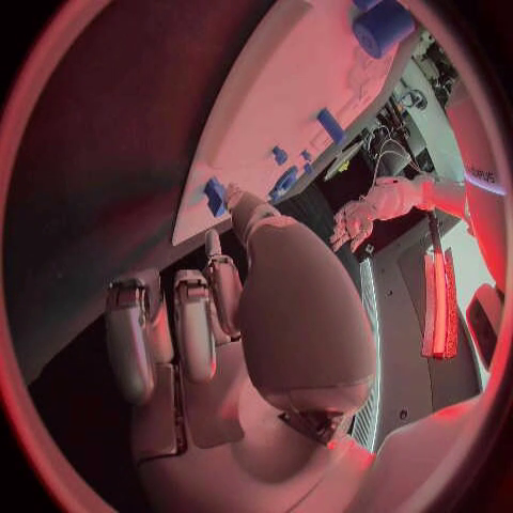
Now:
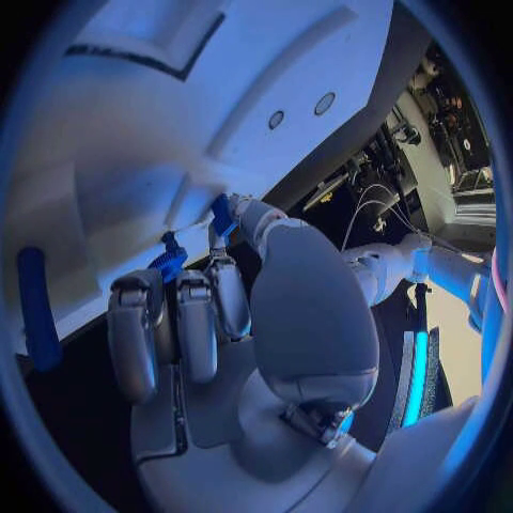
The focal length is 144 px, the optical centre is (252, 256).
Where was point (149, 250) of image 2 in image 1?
[293, 160]
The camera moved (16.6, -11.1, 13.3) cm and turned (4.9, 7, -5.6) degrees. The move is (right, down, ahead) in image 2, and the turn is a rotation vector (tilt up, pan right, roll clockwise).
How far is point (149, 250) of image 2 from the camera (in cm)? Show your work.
In image 1: (293, 160)
Lens distortion: too large to triangulate
Depth ≈ 12.7 cm
